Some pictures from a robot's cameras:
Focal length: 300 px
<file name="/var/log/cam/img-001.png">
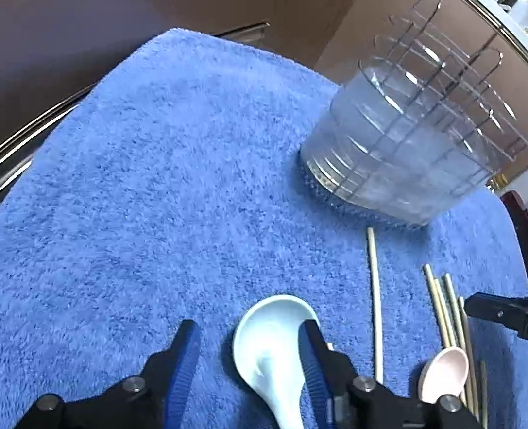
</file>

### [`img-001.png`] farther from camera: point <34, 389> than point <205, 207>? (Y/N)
N

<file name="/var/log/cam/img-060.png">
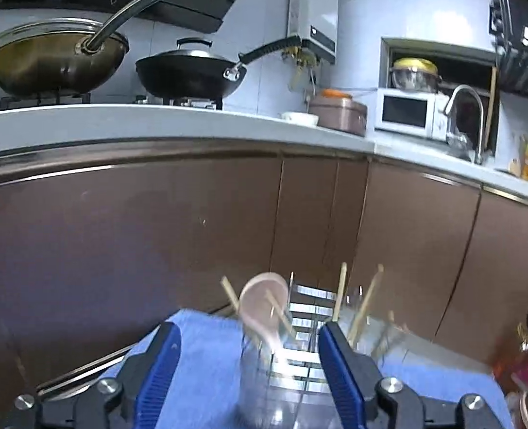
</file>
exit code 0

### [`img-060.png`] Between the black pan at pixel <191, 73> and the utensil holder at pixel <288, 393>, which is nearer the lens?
the utensil holder

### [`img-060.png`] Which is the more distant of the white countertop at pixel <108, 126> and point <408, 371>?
point <408, 371>

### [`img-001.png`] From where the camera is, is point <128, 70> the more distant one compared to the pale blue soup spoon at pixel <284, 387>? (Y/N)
Y

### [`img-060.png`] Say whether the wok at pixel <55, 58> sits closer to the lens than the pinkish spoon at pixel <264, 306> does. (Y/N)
N

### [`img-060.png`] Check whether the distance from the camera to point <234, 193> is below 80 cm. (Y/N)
Y

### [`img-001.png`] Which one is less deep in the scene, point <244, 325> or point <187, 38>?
point <244, 325>

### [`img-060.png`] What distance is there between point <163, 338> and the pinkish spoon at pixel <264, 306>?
17.1 cm

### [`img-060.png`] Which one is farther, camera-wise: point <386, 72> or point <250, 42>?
point <386, 72>

